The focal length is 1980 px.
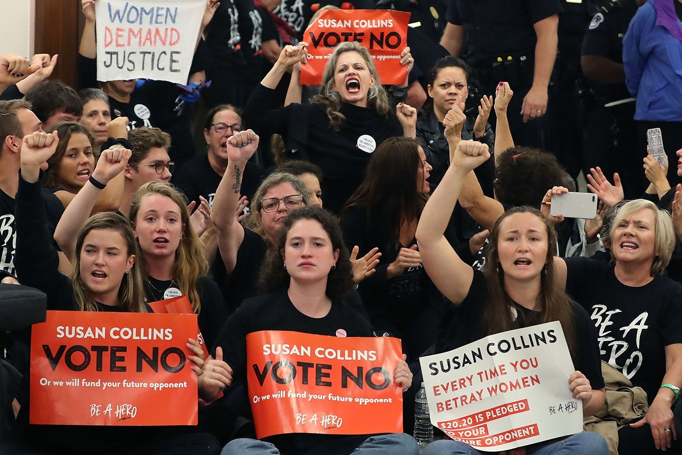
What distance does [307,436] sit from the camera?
8.29 metres

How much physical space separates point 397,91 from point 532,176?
3.43m

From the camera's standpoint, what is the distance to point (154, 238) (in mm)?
9328

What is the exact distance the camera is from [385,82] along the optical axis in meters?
14.1

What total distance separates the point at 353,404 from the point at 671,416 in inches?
62.4

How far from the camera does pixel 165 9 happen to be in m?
14.0

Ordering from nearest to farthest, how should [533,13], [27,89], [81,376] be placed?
[81,376] → [27,89] → [533,13]

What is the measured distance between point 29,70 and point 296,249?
13.2 feet

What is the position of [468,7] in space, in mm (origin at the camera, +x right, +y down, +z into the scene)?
(948, -1631, 14687)

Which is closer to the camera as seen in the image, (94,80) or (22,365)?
(22,365)

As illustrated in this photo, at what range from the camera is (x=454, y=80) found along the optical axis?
13.3 metres

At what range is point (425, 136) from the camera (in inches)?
525

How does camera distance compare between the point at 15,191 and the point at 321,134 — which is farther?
the point at 321,134

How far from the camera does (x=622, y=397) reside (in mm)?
9219

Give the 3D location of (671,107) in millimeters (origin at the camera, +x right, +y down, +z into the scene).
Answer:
(2220, -807, 13320)

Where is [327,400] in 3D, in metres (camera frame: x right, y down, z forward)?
(-0.06, 0.73, 8.34)

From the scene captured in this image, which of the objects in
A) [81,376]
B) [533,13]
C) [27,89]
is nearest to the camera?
[81,376]

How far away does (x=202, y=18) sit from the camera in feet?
46.4

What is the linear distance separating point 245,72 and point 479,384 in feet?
23.8

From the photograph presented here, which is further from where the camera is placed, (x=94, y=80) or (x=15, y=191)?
(x=94, y=80)

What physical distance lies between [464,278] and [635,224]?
1.58 meters

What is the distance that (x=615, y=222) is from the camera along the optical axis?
1008 cm

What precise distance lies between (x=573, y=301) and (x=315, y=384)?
1.33m
